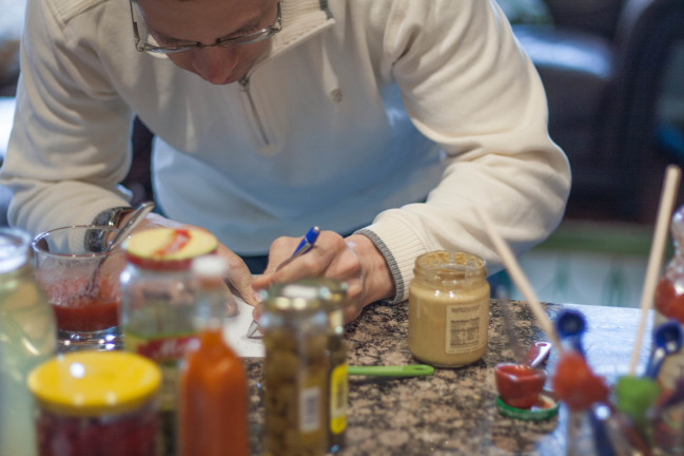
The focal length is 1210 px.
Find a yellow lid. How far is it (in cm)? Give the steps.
Position in the image: (94, 383)
Edge pixels: (28, 386), (160, 379)
Span in pixels = sqrt((160 - 28)^2 + (386 - 379)^2) = 132 px
Physical span ≈ 8.9 cm
Depth = focal length * physical span / span in pixels = 1210 * 8.9 / 132 = 81.6 cm
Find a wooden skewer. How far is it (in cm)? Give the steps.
Position in the image: (657, 253)
Edge pixels: (631, 374), (676, 165)
Span in pixels = sqrt((676 - 631)^2 + (374 - 165)^2) = 214 px
Physical span ≈ 16.3 cm
Depth = focal length * physical span / span in pixels = 1210 * 16.3 / 214 = 92.2 cm
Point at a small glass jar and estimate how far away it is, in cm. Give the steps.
Position in the image: (448, 308)
Edge pixels: (447, 366), (450, 252)
Span in pixels = sqrt((450 - 447)^2 + (366 - 252)^2) = 114 px
Physical span ≈ 10.0 cm
Depth = focal length * physical span / span in pixels = 1210 * 10.0 / 114 = 106.1 cm
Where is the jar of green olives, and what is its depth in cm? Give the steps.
Position in the image: (335, 359)
Edge pixels: (331, 279), (337, 450)
Span in pixels = sqrt((337 - 331)^2 + (450 - 279)^2) = 171 px
Physical span ≈ 12.8 cm
Depth = focal length * physical span / span in pixels = 1210 * 12.8 / 171 = 90.6 cm
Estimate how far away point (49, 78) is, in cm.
139.8
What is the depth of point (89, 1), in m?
1.315
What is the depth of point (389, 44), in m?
1.293
